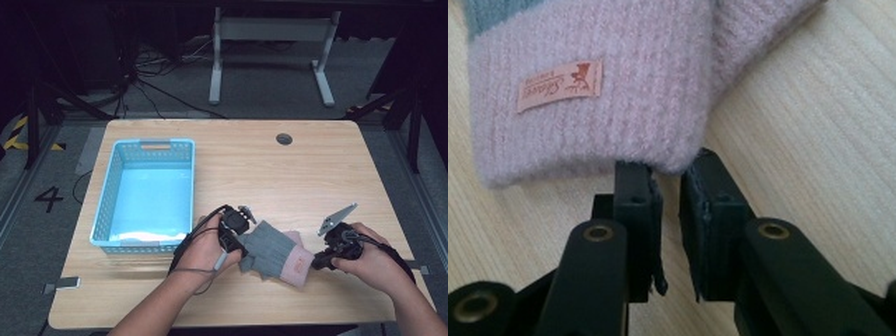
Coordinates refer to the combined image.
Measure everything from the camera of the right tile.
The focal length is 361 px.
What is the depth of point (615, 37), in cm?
10.8
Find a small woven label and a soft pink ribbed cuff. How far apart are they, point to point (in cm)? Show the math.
Small woven label: at (559, 88), depth ≈ 11.0 cm
Soft pink ribbed cuff: at (597, 92), depth ≈ 10.6 cm
Difference across the image ≈ 1.2 cm
Depth difference = 11.0 − 10.6 = 0.4 cm
Straight-line distance = √(difference across the image² + depth difference²) = √(1.2² + 0.4²) = 1.3 cm
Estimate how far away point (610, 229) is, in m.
0.071
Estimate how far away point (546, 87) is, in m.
0.112
